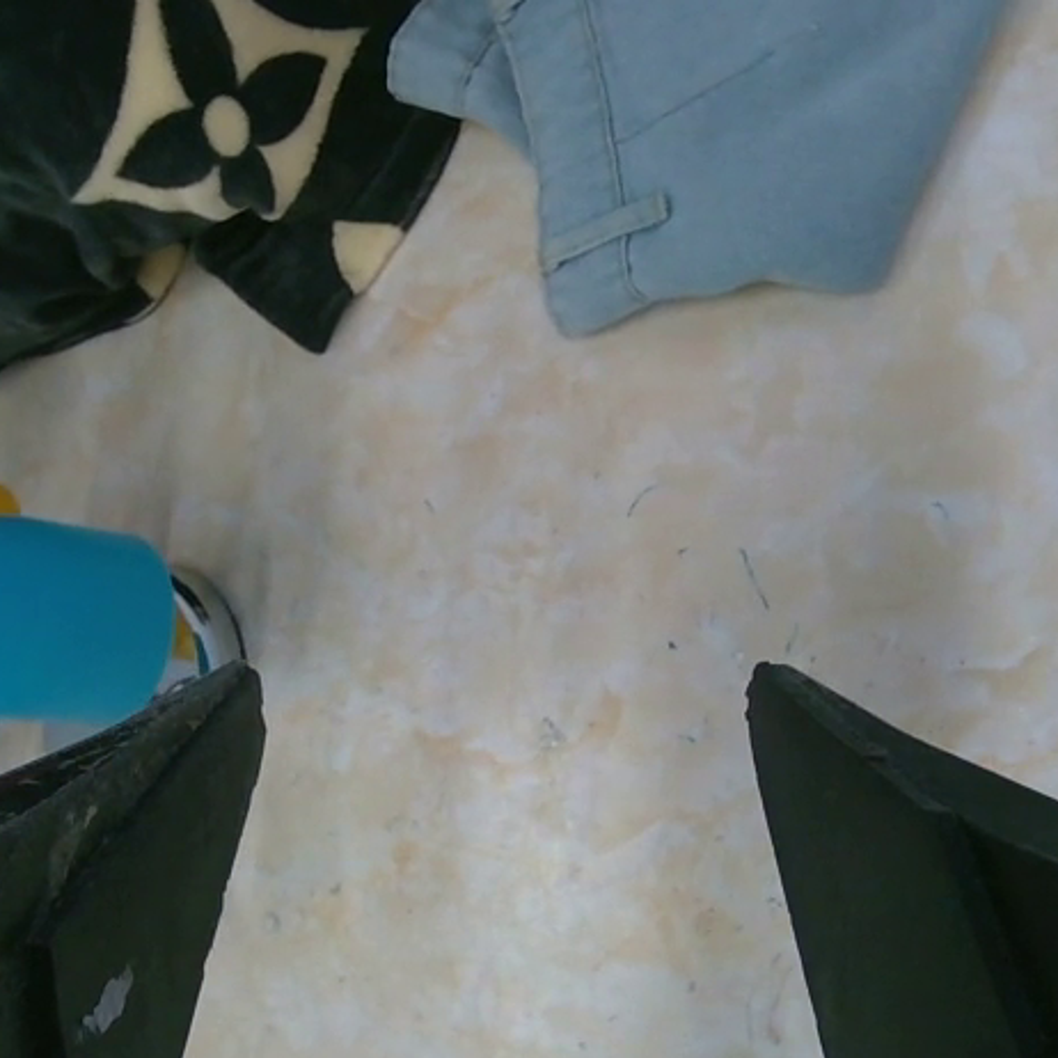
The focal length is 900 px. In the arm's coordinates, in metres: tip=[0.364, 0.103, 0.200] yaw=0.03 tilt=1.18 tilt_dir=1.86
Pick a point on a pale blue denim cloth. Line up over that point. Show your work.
Pale blue denim cloth: at (720, 147)
Going straight down, the gripper lands at: (804, 728)
Error right in the image ≈ -0.007 m
Error up in the image ≈ 0.206 m
Image right, in the arm's axes = (cos(yaw), sin(yaw)) = (cos(0.03), sin(0.03)) = (1.000, 0.030)
Image up, in the arm's axes = (-sin(yaw), cos(yaw)) = (-0.030, 1.000)
Move = error right · image right + error up · image up = -0.007 · (1.000, 0.030) + 0.206 · (-0.030, 1.000) = (-0.013, 0.206) m
Goal = tip + move = (0.364, 0.103) + (-0.013, 0.206) = (0.351, 0.309) m
Distance to move = √((-0.013)² + 0.206²) = 0.206 m
Lined up already (within 0.02 m)? 0.206 ≥ 0.02, so no
